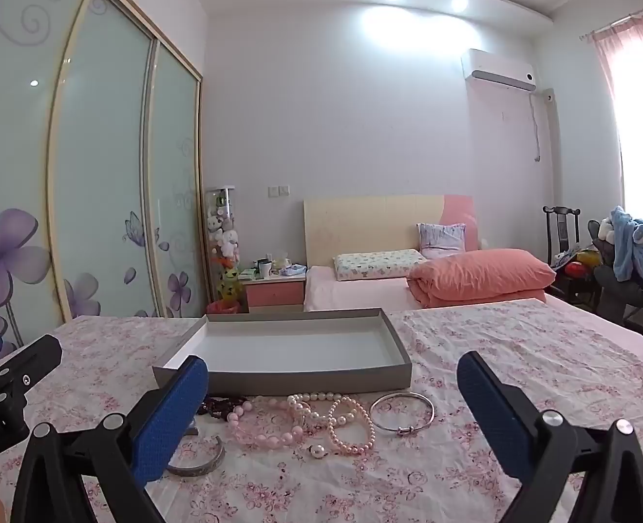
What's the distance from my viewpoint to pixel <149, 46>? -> 52.9 in
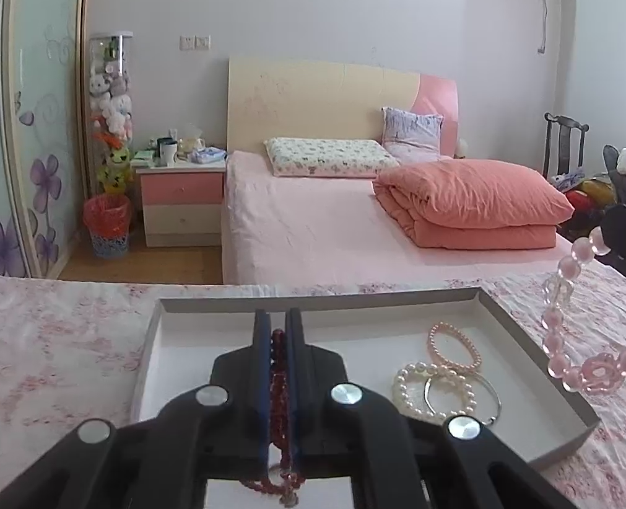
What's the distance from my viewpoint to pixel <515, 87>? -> 94.4 in
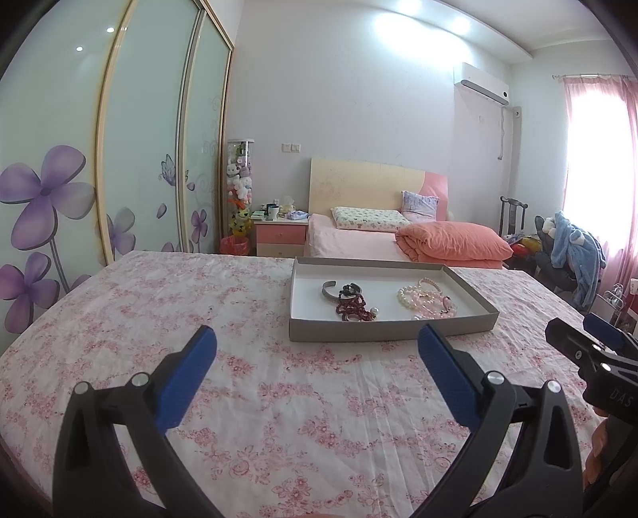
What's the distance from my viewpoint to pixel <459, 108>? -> 80.7 in
